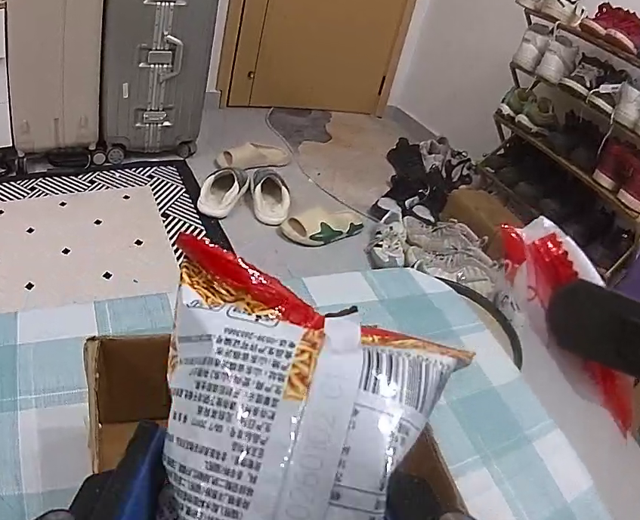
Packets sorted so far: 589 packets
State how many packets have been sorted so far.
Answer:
So far, 589 packets have been sorted.
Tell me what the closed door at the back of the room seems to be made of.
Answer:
The door seems to be made of wood.
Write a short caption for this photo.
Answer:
Snack packet held above a checked tablecloth
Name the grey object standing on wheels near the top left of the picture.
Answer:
It is a hard-shell suitcase.
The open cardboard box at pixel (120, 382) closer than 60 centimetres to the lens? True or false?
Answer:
true
